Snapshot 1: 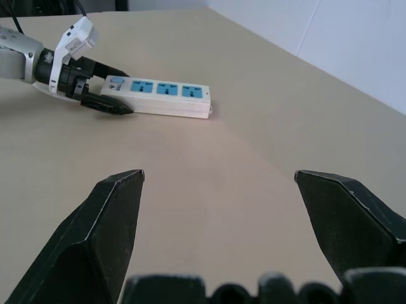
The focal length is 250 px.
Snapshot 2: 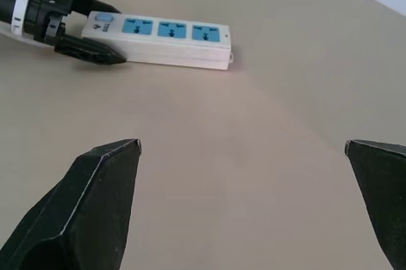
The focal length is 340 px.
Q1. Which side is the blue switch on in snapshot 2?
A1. Left

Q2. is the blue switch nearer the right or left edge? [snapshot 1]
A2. Left

